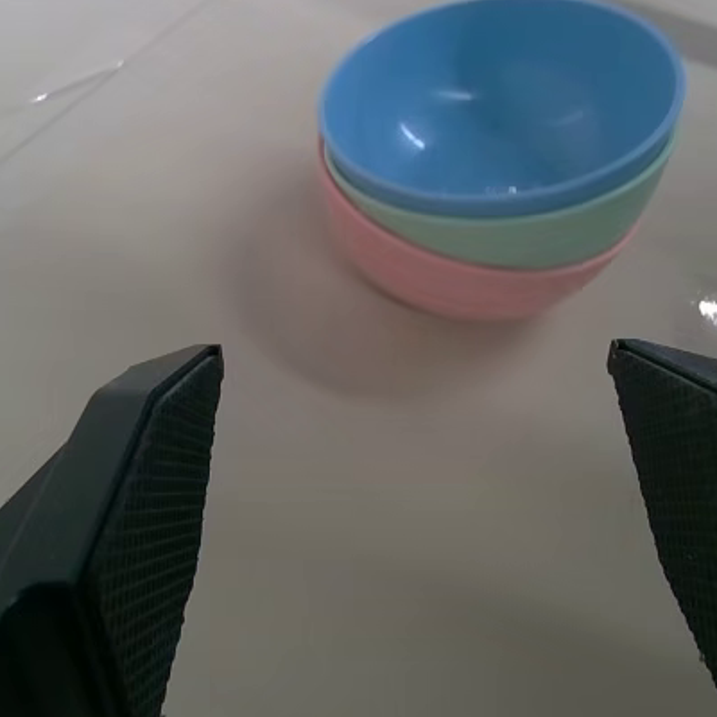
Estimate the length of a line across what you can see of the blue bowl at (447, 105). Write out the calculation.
Real span ~ 12.8 cm
Edges: (319, 105), (682, 105)
Span in pixels = 682 - 319 = 363 px
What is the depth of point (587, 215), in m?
0.219
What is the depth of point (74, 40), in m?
0.421
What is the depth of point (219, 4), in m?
0.468
